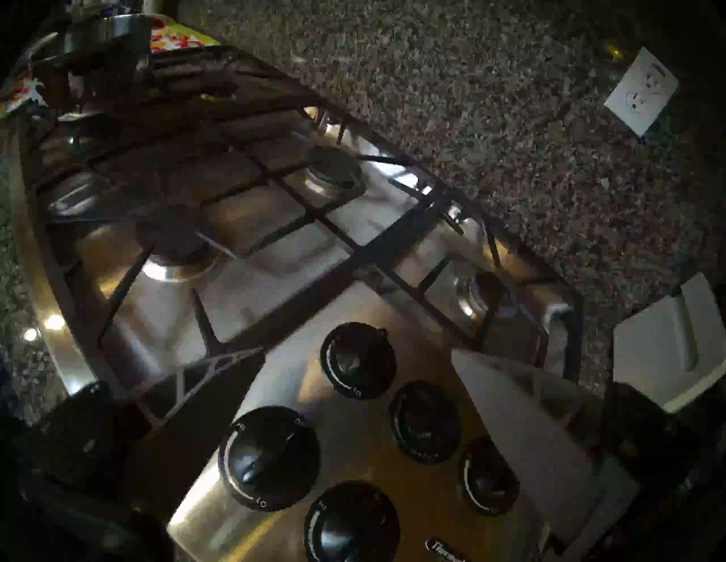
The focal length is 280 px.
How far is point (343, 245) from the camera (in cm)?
28.7
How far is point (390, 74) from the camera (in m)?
0.446
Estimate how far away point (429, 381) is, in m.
0.246
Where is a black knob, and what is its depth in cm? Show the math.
Pixel: (271, 456)
Edges: (220, 476), (318, 441)
Size in pixels = √((318 − 220)² + (476 − 441)²) = 104 px
True size ≈ 6.9 cm
Distance from the camera = focal length × true size ÷ size in pixels = 280 × 6.9 ÷ 104 = 18.6 cm
